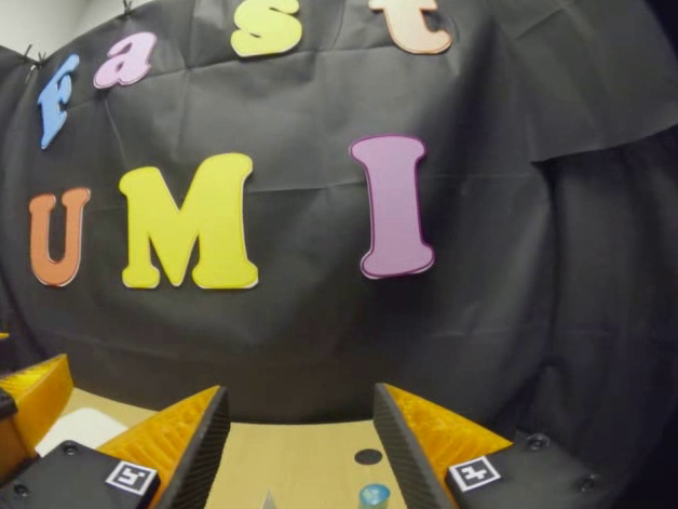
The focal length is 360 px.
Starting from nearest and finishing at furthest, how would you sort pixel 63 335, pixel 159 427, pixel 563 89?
pixel 159 427, pixel 563 89, pixel 63 335

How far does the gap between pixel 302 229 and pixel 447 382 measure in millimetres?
514

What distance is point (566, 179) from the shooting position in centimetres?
72.6

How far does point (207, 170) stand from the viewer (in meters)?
0.701

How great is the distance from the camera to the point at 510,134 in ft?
2.375

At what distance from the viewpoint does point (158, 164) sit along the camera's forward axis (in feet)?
2.351

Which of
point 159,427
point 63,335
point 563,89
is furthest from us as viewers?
point 63,335

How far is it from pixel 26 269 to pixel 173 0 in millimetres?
1165

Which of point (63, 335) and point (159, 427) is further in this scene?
point (63, 335)

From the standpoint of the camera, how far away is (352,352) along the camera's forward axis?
2.264 feet

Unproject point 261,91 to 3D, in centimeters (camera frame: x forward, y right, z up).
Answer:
(70.9, -17.8, 44.5)

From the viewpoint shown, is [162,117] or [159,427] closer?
[159,427]

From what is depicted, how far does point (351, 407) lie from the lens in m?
0.702

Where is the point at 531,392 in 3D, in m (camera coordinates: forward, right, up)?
(0.749, 0.542, -0.436)

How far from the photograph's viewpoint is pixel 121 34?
2.425ft

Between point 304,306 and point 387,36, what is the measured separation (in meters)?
0.776

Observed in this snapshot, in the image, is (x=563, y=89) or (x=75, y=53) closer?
(x=563, y=89)

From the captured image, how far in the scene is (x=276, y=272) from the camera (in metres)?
0.682

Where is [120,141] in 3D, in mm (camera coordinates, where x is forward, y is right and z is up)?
(736, -597, 351)

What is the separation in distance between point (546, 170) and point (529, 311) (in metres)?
0.419

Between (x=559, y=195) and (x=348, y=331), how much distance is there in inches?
26.67

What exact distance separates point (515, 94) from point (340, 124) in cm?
52.2

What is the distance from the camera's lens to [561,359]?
0.721 metres
